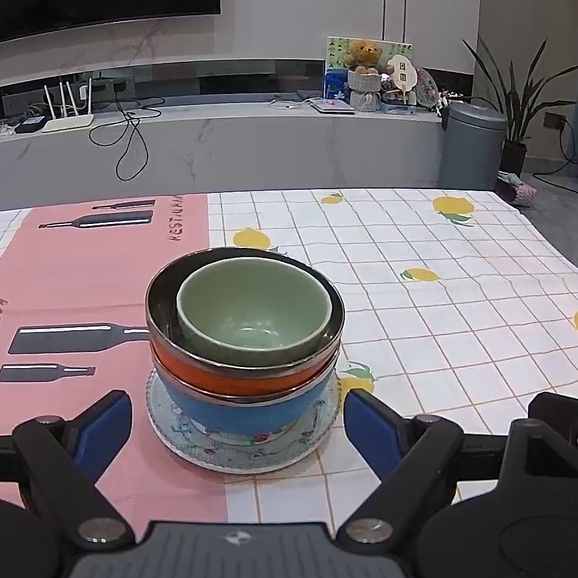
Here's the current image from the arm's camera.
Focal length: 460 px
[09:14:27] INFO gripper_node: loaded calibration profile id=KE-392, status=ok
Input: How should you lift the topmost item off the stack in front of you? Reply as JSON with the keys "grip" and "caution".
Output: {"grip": "pinch the rim gently, with one finger inside and one outside", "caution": "lift straight up and slowly so the items below don't shift or tip"}
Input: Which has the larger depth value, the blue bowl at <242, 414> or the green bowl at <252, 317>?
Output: The green bowl.
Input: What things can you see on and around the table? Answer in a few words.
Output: Stacked bowls, plate, tablecloth, teddy bear, router, bin, potted plant
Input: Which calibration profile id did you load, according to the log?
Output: The loaded calibration profile id is KE-392.
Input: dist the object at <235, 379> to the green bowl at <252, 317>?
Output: About 2.9 in.
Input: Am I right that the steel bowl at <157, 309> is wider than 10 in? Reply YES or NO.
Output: NO.
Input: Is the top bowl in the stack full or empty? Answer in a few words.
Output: It's empty
